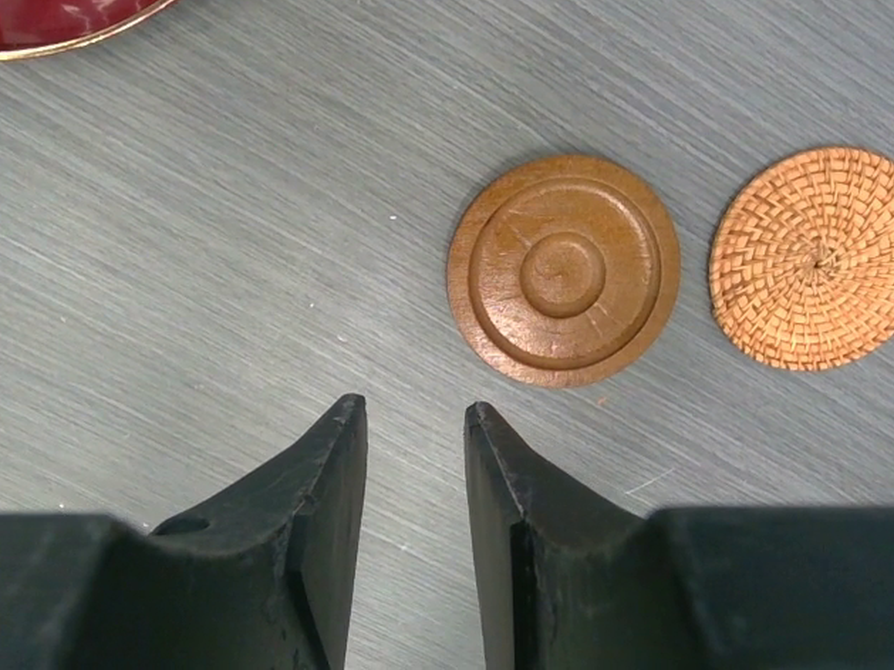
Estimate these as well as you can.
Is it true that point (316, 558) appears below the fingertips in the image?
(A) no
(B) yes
(B)
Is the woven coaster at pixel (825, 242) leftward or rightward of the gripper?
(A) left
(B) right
(B)
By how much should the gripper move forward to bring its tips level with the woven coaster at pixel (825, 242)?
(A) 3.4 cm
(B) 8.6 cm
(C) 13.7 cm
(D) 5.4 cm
(C)
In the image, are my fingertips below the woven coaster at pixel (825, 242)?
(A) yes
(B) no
(A)
